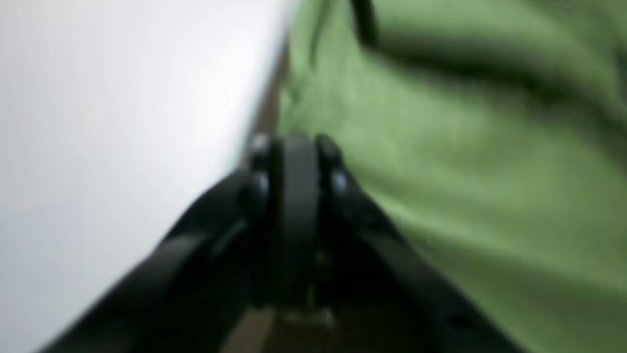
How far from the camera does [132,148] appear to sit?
0.575 feet

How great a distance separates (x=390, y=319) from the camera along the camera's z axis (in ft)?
0.242

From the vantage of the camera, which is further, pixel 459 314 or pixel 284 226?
pixel 284 226

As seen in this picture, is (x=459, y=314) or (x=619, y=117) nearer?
(x=459, y=314)

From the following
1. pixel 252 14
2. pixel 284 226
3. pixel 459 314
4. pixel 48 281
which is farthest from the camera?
pixel 252 14

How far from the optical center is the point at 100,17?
180 millimetres

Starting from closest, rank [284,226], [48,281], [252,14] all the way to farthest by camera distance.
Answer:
[284,226]
[48,281]
[252,14]

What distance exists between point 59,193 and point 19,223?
1.9 centimetres

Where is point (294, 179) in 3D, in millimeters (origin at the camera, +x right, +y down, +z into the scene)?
(-5, 1, 101)

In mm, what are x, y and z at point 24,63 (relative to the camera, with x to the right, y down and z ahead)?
(-121, -47, 166)

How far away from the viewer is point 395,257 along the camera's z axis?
0.257ft

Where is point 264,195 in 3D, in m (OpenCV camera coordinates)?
(-0.012, 0.005, 0.102)

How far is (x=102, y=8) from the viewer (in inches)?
7.13

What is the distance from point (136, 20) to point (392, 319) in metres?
0.176

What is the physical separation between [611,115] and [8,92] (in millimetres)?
306

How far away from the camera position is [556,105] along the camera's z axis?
0.791 feet

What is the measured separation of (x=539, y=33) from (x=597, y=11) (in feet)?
0.134

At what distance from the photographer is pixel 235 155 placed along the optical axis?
188 mm

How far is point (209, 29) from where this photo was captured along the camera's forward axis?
0.197 meters

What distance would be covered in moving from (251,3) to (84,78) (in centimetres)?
8.8

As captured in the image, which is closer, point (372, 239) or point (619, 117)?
point (372, 239)

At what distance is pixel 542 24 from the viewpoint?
0.789ft
